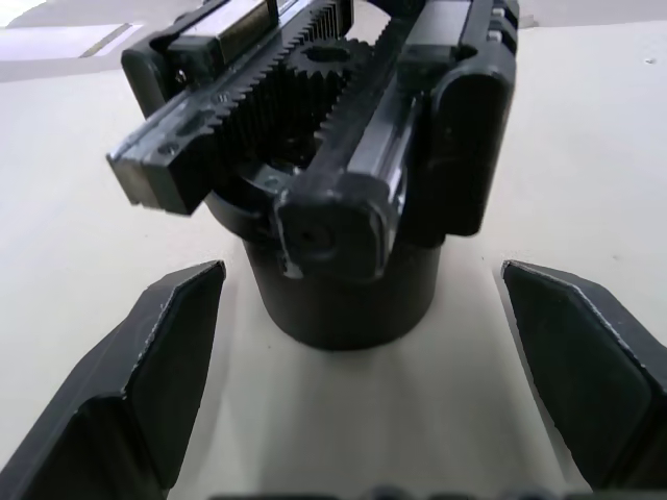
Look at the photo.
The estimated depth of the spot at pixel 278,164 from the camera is 0.068 m.
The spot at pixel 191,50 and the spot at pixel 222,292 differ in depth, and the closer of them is the spot at pixel 191,50.
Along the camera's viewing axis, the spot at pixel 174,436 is 0.070 m out.
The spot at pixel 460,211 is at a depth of 0.062 m.
